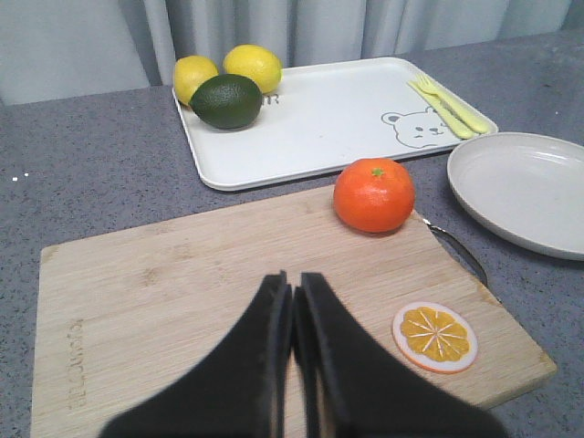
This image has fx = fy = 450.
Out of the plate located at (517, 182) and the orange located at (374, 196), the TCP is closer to the orange.
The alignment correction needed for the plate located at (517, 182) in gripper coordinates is 24.9 cm right and 8.1 cm down.
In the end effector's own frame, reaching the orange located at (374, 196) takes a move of 7.2 cm right, 5.6 cm down and 25.3 cm forward.
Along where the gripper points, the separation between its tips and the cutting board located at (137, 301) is 19.3 cm.
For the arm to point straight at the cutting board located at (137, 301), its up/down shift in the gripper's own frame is 11.6 cm down.
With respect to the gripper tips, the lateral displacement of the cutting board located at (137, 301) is 11.2 cm left.
